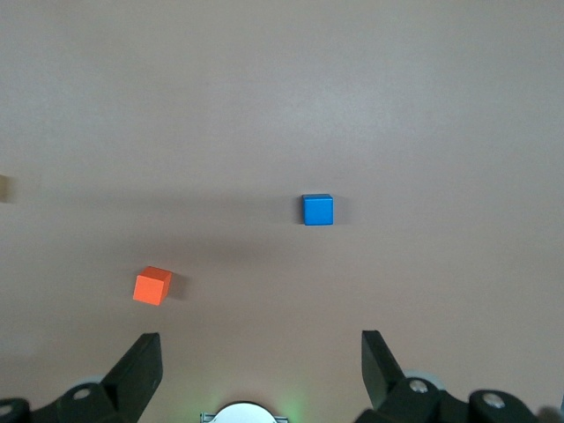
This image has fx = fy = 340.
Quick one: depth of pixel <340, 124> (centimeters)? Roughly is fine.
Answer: roughly 61 centimeters
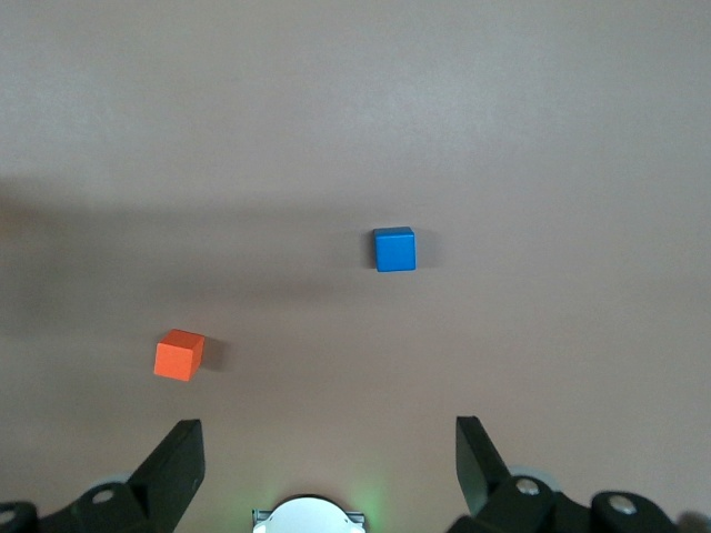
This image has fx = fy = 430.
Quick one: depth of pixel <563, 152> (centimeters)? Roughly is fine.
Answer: roughly 56 centimeters
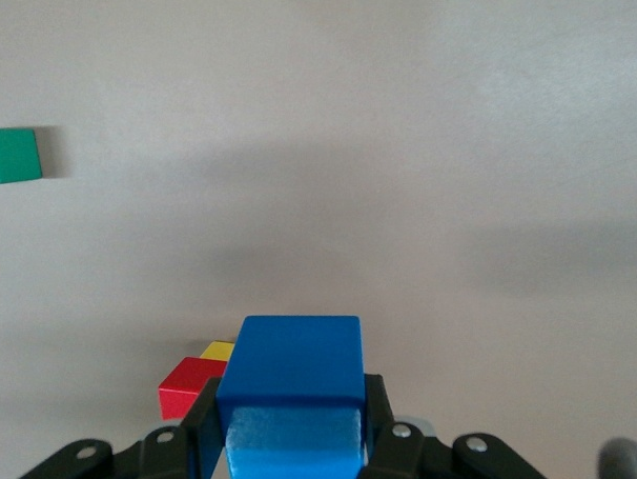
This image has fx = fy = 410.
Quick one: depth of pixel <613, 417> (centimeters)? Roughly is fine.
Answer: roughly 37 centimeters
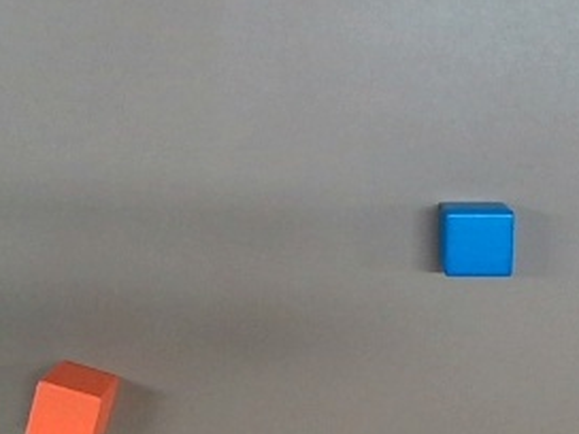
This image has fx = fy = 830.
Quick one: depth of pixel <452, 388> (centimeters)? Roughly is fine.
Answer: roughly 66 centimeters
